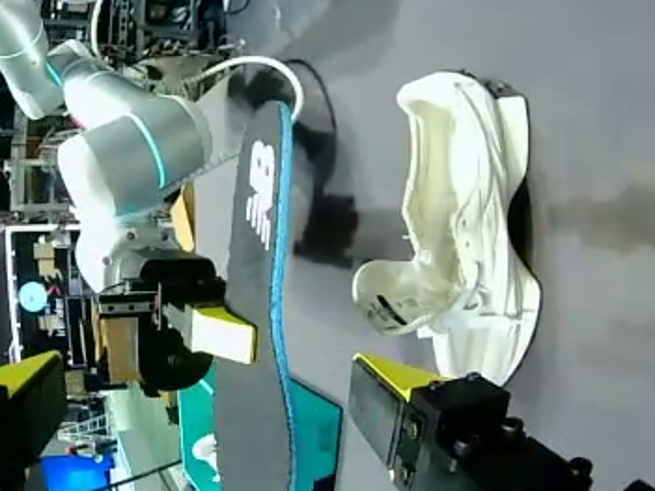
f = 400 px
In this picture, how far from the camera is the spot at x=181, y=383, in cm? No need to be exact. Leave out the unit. 30
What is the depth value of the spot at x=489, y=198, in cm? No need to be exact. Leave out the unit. 28
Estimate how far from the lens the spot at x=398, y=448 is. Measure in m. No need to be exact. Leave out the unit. 0.08
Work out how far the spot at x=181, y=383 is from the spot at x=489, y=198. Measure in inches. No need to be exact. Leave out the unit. 11
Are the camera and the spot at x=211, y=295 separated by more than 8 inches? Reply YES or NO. YES
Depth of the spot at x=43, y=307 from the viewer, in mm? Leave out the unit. 4781
